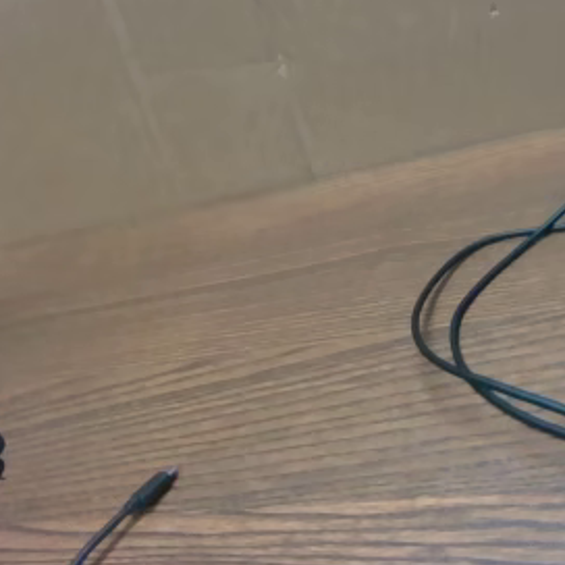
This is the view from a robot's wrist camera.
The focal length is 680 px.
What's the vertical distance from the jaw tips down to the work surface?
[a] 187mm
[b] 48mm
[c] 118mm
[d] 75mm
a
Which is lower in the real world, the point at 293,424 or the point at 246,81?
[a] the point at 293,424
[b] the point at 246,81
a
